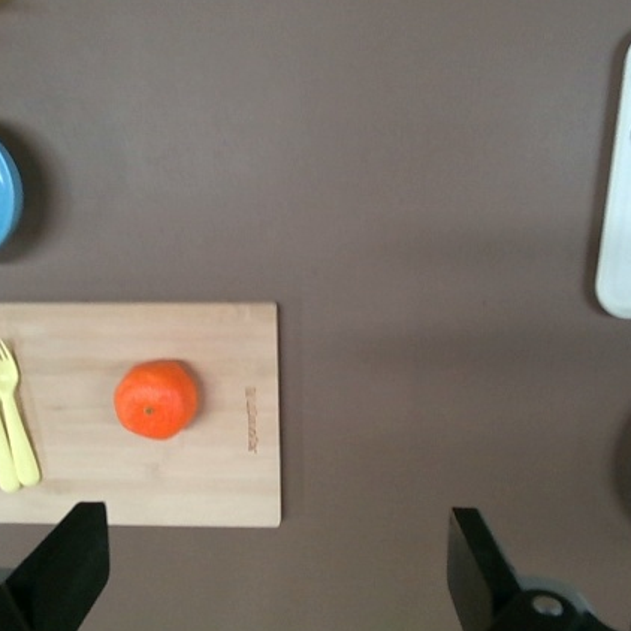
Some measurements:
1. Scanned at equal distance, which of the wooden cutting board located at (213, 474) or the orange located at (156, 396) would fill fewer pixels of a time-of-flight sensor's image?
the orange
2. If the arm's fingers were set just wide enough for the wooden cutting board located at (213, 474), would they be too wide for the orange located at (156, 396)?
yes
